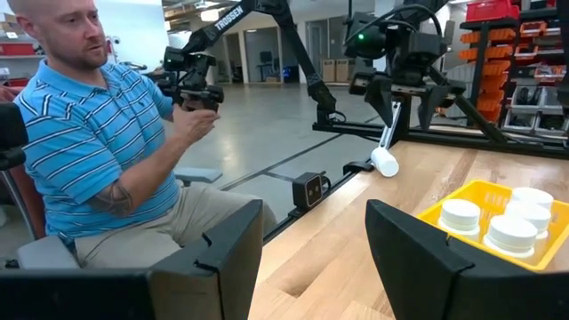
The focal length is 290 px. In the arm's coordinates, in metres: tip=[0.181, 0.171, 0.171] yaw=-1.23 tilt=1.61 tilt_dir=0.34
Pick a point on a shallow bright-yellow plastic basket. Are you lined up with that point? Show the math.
Shallow bright-yellow plastic basket: pixel (486, 194)
Where the gripper would land if it went straight down: below the picture
Error right in the picture ≈ 0.249 m
Error up in the picture ≈ 0.257 m
Picture right, in the arm's axes = (cos(yaw), sin(yaw)) = (cos(-1.23), sin(-1.23)) = (0.334, -0.942)
Picture up, in the arm's axes = (-sin(yaw), cos(yaw)) = (0.942, 0.334)
Move = error right · picture right + error up · picture up = 0.249 · (0.334, -0.942) + 0.257 · (0.942, 0.334) = (0.325, -0.149) m
Goal = tip + move = (0.181, 0.171) + (0.325, -0.149) = (0.506, 0.022) m
Distance to move = √(0.325² + (-0.149)²) = 0.358 m
Lined up (within 0.02 m)? 0.358 ≥ 0.02, so no
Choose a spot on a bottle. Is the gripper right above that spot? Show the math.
Bottle: pixel (459, 219)
Where the gripper would land if it went straight down: below the picture
Error right in the picture ≈ 0.160 m
Error up in the picture ≈ 0.166 m
Picture right, in the arm's axes = (cos(yaw), sin(yaw)) = (cos(-1.23), sin(-1.23)) = (0.334, -0.942)
Picture up, in the arm's axes = (-sin(yaw), cos(yaw)) = (0.942, 0.334)
Move = error right · picture right + error up · picture up = 0.160 · (0.334, -0.942) + 0.166 · (0.942, 0.334) = (0.210, -0.095) m
Goal = tip + move = (0.181, 0.171) + (0.210, -0.095) = (0.391, 0.076) m
Distance to move = √(0.210² + (-0.095)²) = 0.230 m
Lined up (within 0.02 m)? 0.230 ≥ 0.02, so no
